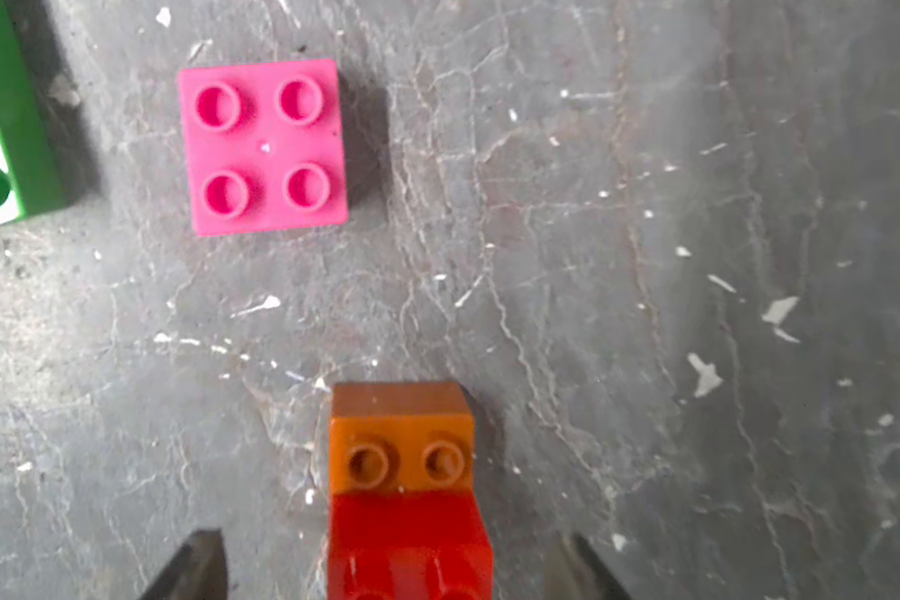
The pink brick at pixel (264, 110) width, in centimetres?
3.1 cm.

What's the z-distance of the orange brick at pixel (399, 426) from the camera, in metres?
0.133 m.

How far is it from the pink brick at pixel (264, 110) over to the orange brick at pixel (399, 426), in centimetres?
6.9 cm.

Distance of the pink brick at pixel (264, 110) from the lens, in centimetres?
12.5 cm.

